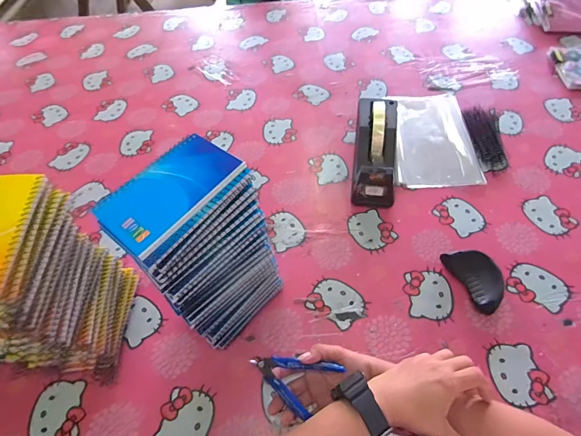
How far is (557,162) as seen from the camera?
2.209ft

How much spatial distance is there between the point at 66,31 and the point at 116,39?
158 millimetres

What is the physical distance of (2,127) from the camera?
86.6 cm

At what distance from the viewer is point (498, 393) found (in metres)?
0.48

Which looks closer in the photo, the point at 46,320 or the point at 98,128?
the point at 46,320

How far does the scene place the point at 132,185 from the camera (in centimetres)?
35.5

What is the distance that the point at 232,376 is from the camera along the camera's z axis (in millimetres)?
521

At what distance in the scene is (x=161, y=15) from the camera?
1.10 m

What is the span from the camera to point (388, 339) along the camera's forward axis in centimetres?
53.1

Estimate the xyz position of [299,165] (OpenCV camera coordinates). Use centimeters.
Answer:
(1.9, -11.0, 72.0)

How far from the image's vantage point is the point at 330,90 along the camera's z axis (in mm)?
840

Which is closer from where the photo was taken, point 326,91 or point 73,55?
point 326,91

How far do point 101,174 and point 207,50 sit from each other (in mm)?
470

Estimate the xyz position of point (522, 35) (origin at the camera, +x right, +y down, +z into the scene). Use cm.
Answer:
(63.7, -50.3, 91.1)

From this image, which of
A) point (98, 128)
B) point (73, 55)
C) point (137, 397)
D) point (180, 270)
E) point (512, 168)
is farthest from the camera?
point (73, 55)

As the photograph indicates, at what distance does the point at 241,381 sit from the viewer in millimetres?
516

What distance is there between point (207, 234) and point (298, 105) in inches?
21.88

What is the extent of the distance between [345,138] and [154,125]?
44.0 centimetres

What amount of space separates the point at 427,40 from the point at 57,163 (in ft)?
3.17

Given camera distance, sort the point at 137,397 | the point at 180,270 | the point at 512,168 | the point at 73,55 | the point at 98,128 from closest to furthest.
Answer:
1. the point at 180,270
2. the point at 137,397
3. the point at 512,168
4. the point at 98,128
5. the point at 73,55

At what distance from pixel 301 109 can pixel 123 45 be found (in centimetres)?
61.7

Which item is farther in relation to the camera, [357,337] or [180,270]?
[357,337]

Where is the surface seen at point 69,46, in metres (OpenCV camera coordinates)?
(-0.649, -0.508, 1.028)
